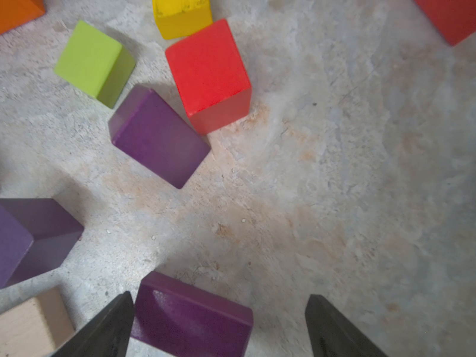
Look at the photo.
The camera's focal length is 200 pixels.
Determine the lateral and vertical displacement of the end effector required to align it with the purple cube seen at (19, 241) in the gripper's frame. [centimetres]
The in-plane displacement from the gripper axis to the purple cube seen at (19, 241) amounts to 9.4 centimetres left and 2.5 centimetres up.

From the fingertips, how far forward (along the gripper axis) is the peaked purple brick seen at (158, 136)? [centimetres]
3.3 centimetres or so.

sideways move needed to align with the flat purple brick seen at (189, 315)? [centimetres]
My estimate is 1.5 centimetres left.

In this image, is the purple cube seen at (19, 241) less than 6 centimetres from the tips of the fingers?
Nope.

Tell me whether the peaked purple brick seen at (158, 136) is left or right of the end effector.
For the peaked purple brick seen at (158, 136), it's left.

